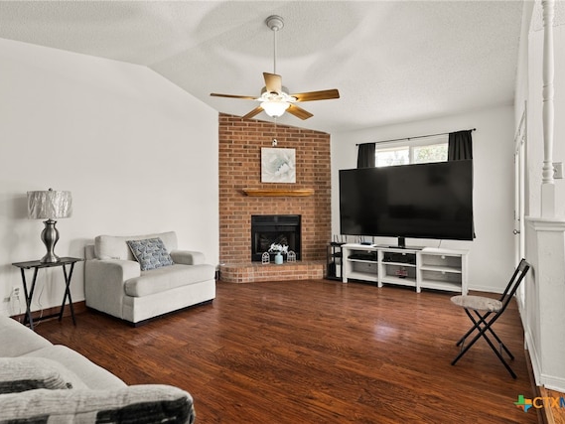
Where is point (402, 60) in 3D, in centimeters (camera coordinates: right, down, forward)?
(126, -160, 336)

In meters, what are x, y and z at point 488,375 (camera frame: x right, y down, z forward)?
(1.39, 1.11, 2.17)

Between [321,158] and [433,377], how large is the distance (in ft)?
13.5

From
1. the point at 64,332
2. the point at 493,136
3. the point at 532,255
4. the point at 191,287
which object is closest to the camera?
the point at 532,255

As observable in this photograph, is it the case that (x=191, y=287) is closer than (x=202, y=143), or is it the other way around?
(x=191, y=287)

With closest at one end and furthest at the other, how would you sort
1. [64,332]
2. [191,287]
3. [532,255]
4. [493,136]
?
[532,255] → [64,332] → [191,287] → [493,136]

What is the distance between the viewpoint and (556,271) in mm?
1770

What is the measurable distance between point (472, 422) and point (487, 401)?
269mm

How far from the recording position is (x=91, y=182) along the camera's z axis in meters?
3.70

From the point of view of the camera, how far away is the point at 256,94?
4.54 meters

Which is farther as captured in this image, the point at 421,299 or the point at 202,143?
the point at 202,143

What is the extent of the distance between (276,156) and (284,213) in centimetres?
100

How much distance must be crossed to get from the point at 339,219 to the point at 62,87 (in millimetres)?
4310

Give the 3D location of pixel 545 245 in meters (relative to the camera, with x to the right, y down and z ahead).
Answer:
(1.48, 0.19, 1.79)

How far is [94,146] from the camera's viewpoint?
12.3 feet

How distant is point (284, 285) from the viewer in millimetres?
4746

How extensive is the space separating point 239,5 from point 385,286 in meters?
3.90

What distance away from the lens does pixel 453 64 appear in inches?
132

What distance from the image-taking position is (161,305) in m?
3.26

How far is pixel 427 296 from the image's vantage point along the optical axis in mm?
4109

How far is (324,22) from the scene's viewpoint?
2886 mm

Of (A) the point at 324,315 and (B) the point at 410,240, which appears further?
(B) the point at 410,240

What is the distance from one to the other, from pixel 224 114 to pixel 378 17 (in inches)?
124
